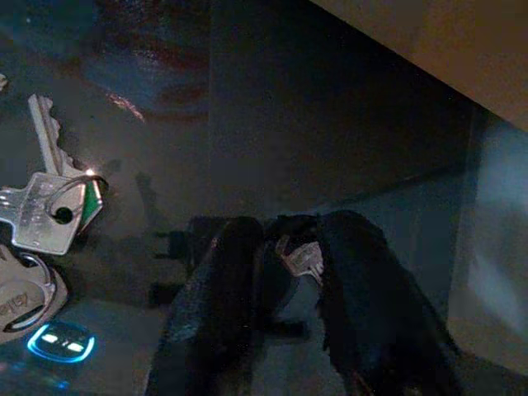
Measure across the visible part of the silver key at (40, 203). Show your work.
Actual span ~ 2.6 cm
Endpoints: (31, 250), (46, 173)
Span in pixels = sqrt((46 - 31)**2 + (250 - 173)**2) = 78 px
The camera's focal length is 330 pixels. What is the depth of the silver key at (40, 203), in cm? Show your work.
Depth = focal length * actual span / span in pixels = 330 * 2.6 / 78 = 11.0 cm
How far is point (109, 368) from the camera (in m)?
0.117
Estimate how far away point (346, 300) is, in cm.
6.5
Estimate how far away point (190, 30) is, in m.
0.133
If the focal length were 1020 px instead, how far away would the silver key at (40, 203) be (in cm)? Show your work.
Depth = focal length * actual span / span in pixels = 1020 * 2.6 / 78 = 34.0 cm
